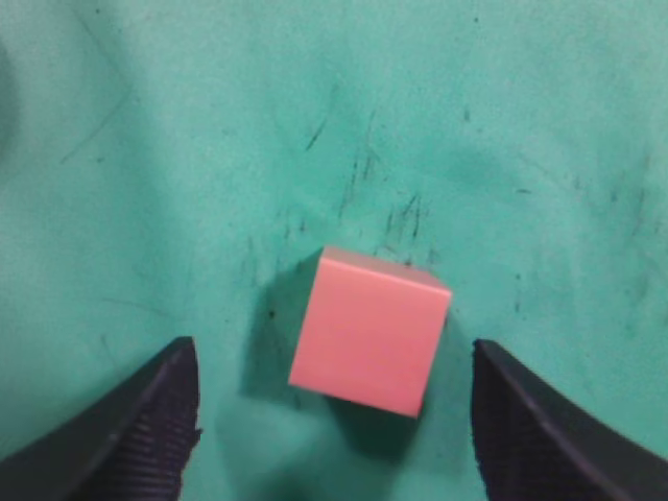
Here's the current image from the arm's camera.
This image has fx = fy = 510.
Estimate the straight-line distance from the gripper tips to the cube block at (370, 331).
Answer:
Distance is 1.0 cm.
